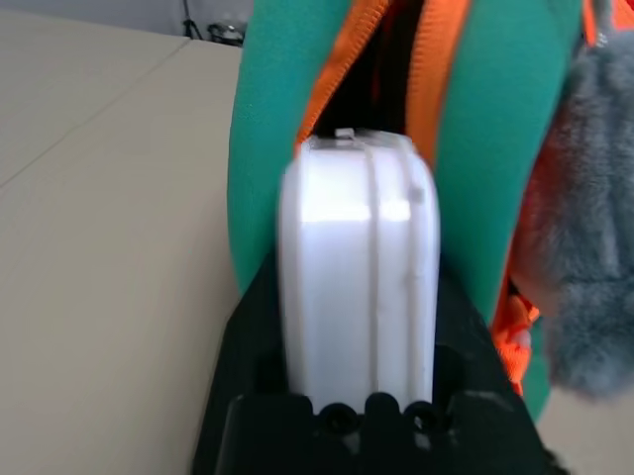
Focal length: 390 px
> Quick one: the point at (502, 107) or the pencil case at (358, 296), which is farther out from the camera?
Farther: the point at (502, 107)
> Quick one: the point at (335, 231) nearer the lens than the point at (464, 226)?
yep
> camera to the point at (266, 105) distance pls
About 11.0 cm.
